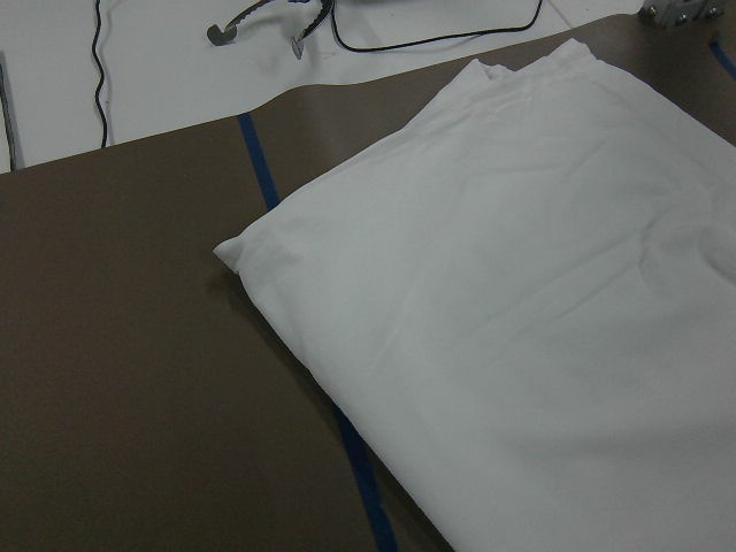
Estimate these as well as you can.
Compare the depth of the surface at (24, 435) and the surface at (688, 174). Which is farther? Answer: The surface at (688, 174).
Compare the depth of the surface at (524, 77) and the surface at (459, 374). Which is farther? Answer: The surface at (524, 77).
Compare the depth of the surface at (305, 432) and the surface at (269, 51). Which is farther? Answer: The surface at (269, 51).
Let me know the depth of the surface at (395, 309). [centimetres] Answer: 33.9 cm.
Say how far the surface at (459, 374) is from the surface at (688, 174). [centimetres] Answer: 23.5 cm.
